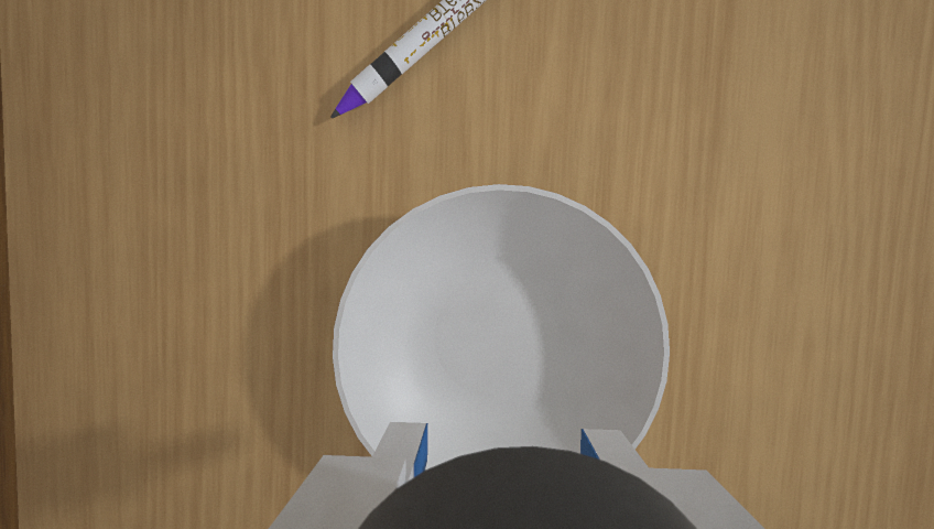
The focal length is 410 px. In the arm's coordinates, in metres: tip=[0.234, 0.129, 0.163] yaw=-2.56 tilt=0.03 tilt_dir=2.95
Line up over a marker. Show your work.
Marker: pixel (405, 52)
Spot straight below the gripper: (489, 355)
Error right in the image: about -0.053 m
Error up in the image: about 0.183 m
Image right, in the arm's axes = (cos(yaw), sin(yaw)) = (cos(-2.56), sin(-2.56)) = (-0.836, -0.549)
Image up, in the arm's axes = (-sin(yaw), cos(yaw)) = (0.549, -0.836)
Move = error right * image right + error up * image up = -0.053 * (-0.836, -0.549) + 0.183 * (0.549, -0.836) = (0.145, -0.124) m
Target = tip + move = (0.234, 0.129) + (0.145, -0.124) = (0.379, 0.005) m
Distance to move = sqrt(0.145^2 + (-0.124)^2) = 0.191 m
Lined up already (within 0.02 m)? 0.191 >= 0.02, so no
